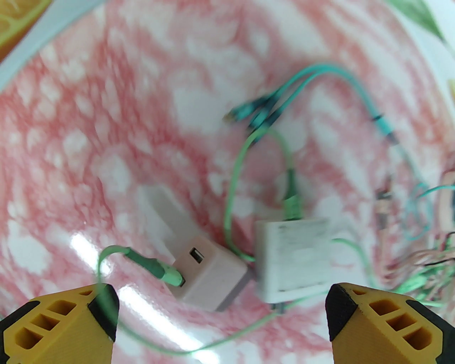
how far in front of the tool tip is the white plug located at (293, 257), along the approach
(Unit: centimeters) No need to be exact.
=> 5 cm
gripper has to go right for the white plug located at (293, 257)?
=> yes
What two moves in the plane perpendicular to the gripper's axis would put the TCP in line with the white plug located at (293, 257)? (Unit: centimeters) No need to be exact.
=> right 6 cm; down 3 cm
